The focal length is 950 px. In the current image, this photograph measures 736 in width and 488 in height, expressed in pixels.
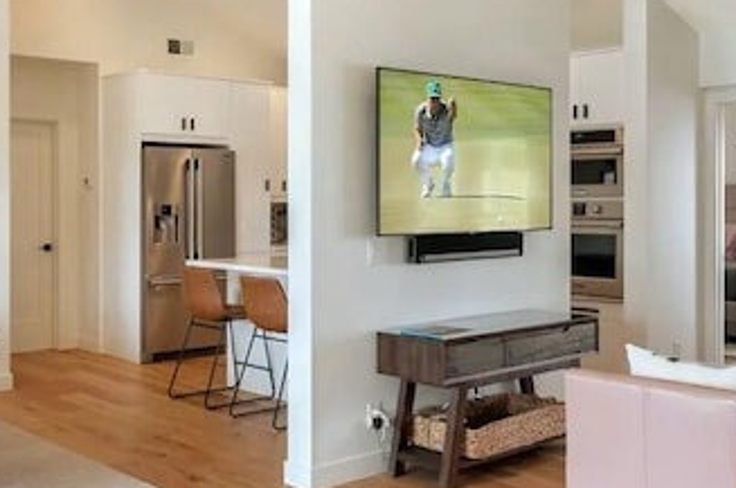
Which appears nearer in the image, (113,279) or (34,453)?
(34,453)

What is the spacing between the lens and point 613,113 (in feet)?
22.8

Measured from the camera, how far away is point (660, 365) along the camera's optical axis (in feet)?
10.5

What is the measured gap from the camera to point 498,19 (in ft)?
17.7

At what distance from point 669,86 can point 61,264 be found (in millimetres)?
5112

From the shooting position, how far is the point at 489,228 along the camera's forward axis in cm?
522

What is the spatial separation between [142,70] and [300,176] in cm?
372

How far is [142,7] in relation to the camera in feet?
26.4

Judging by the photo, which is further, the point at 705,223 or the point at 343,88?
the point at 705,223

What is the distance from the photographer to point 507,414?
17.1ft

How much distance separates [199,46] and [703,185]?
14.4 ft

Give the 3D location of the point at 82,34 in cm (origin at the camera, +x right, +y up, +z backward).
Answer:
(-237, 174, -766)

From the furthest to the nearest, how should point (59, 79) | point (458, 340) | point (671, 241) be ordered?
point (59, 79), point (671, 241), point (458, 340)

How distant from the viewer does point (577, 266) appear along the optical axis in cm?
718

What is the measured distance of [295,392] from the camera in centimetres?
450

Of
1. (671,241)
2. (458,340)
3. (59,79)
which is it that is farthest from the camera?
(59,79)

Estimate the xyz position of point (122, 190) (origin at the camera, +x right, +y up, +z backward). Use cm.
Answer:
(-201, 44, -766)

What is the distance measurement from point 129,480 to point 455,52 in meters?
2.74

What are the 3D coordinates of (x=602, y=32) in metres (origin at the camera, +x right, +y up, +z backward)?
(1.85, 1.69, -7.66)

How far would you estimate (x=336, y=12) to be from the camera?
445 cm

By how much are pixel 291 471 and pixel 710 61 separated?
440 centimetres

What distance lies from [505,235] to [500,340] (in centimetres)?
83

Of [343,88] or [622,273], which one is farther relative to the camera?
[622,273]
